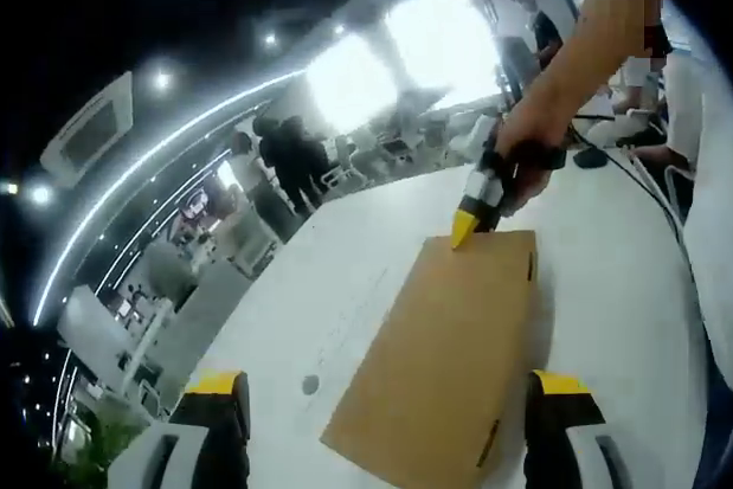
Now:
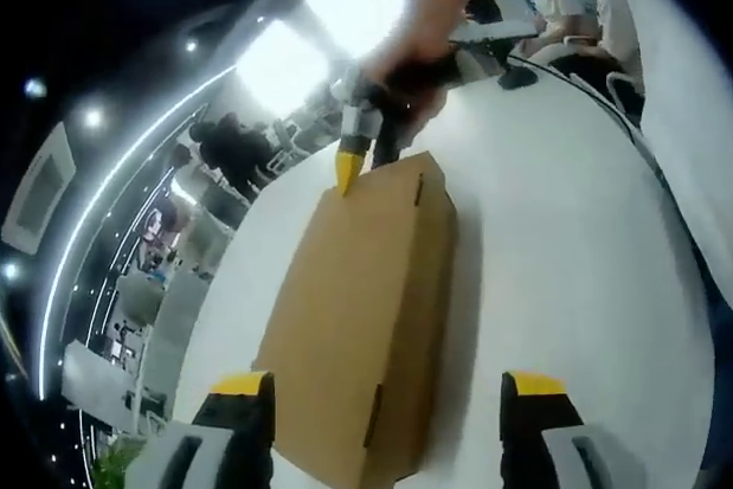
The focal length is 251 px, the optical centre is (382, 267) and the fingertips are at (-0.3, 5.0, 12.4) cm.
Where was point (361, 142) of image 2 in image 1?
[480, 206]
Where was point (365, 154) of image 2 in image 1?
[480, 218]
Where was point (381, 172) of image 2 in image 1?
[492, 238]
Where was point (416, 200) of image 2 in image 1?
[528, 276]
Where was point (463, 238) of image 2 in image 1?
[539, 300]
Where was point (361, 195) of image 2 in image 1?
[474, 255]
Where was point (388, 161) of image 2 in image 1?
[491, 226]
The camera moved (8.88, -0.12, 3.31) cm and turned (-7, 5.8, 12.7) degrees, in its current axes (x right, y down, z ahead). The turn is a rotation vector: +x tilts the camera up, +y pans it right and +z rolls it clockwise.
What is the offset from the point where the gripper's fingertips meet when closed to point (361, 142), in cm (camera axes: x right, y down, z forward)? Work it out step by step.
In image 1: (480, 206)
Lens distortion: too large to triangulate
Depth by eye ≈ 24.2 cm
Right of the camera ≈ -2.2 cm
Down from the camera ≈ -13.3 cm
Offset = (right, down, depth) − fingertips = (-2.2, -13.3, 24.2) − (-0.3, 5.0, 12.4) = (-1.9, -18.3, 11.8) cm
Between the fingers? no
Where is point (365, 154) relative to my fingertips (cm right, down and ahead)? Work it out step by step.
In image 1: (480, 218)
Lens distortion: too large to triangulate
Depth by eye ≈ 25.3 cm
Right of the camera ≈ -1.8 cm
Down from the camera ≈ -12.3 cm
Offset = (right, down, depth) − fingertips = (-1.8, -12.3, 25.3) − (-0.3, 5.0, 12.4) = (-1.5, -17.3, 12.9) cm
Between the fingers? no
